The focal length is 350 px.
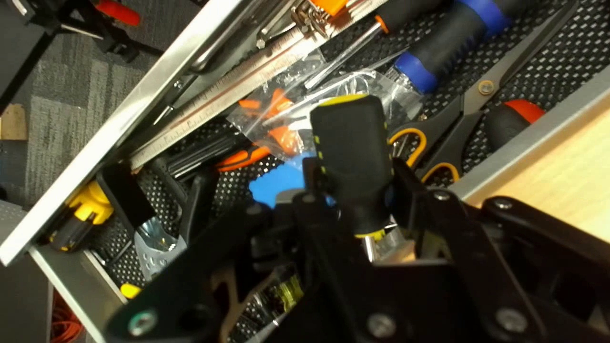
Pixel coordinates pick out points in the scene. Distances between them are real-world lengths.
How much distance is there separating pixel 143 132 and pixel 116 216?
97 millimetres

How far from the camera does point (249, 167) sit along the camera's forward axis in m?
0.303

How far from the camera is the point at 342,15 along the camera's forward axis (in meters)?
0.278

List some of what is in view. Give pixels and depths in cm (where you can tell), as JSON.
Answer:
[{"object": "clear plastic bag", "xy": [295, 109]}, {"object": "screwdriver", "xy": [352, 138], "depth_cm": 14.9}]

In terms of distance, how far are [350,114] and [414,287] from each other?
0.277 feet

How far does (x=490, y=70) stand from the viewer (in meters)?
0.268

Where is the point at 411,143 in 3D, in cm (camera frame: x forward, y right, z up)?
(27.2, 8.2, 2.2)

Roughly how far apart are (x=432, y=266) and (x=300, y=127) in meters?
0.199

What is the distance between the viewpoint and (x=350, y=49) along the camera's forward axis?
10.97 inches

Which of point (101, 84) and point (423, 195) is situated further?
point (101, 84)

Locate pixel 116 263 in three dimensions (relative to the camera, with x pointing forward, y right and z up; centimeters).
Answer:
(35.3, -19.1, -9.2)

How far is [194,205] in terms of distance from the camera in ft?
0.949

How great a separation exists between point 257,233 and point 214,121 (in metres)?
0.224

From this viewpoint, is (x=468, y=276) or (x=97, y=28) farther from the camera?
(x=97, y=28)

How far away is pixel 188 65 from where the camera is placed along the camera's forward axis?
0.268 meters

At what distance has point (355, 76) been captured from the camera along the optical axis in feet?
0.904

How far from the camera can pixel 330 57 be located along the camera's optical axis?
28.6 cm

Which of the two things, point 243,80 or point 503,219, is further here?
point 243,80
